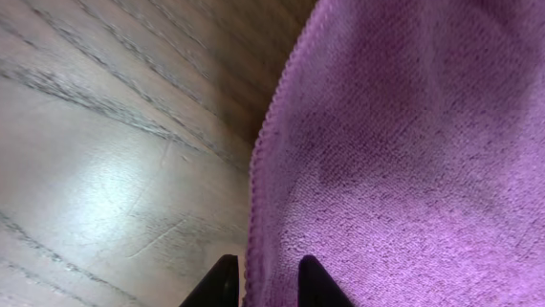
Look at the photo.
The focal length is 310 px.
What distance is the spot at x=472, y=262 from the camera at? That's 15.1 centimeters.
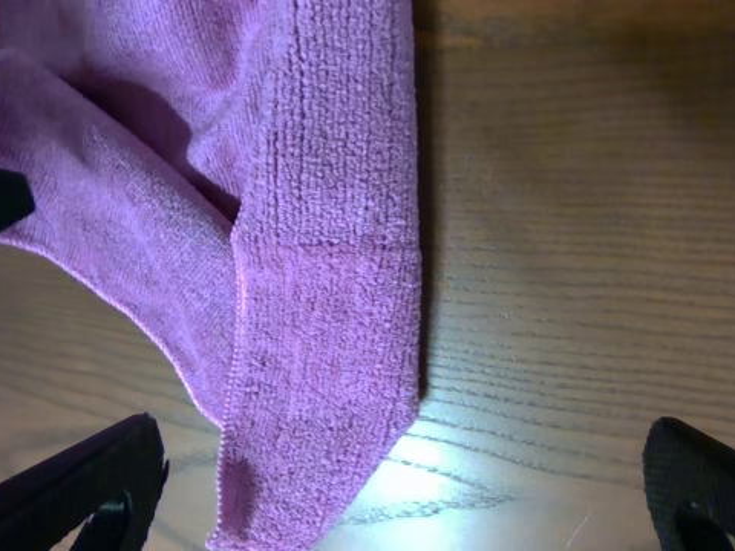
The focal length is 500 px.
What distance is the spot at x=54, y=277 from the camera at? That's 26.0 centimeters.
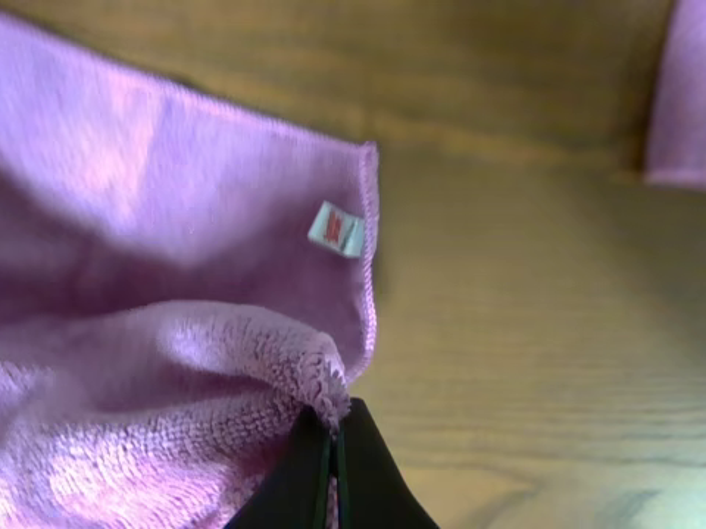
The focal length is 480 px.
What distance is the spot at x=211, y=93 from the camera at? That's 23.6 centimeters.
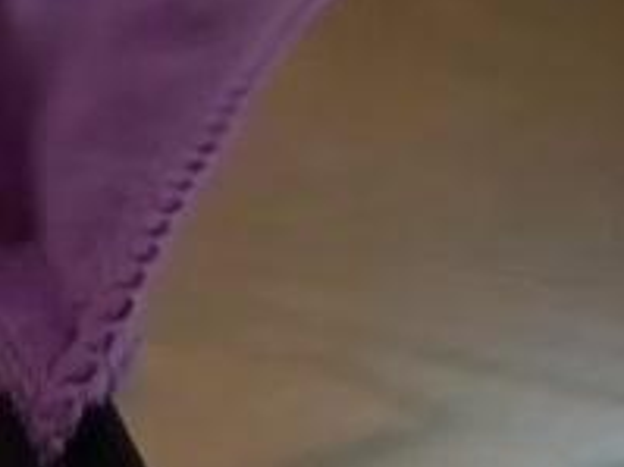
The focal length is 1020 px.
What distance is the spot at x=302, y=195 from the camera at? That's 24.3 centimeters.
